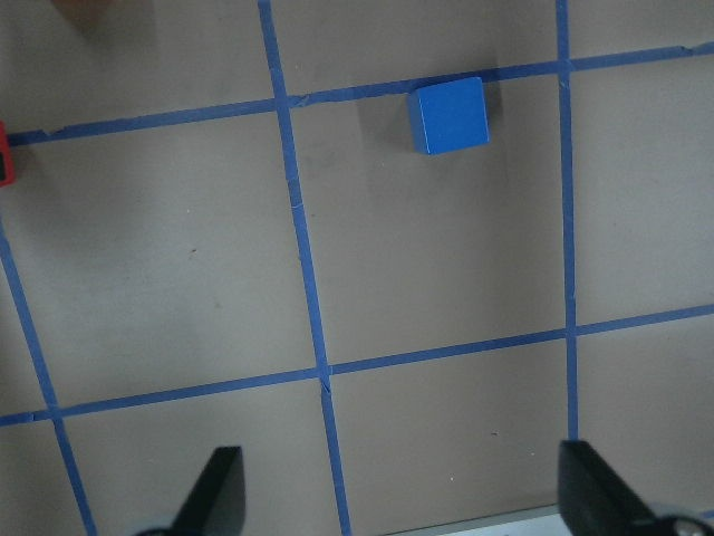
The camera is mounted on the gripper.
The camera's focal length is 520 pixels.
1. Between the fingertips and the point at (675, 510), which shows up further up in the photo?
In the photo, the fingertips appear further up.
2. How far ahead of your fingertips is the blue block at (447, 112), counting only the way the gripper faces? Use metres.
I'd say 0.249m.
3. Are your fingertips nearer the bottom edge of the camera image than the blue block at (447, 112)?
Yes.
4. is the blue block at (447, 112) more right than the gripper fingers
yes
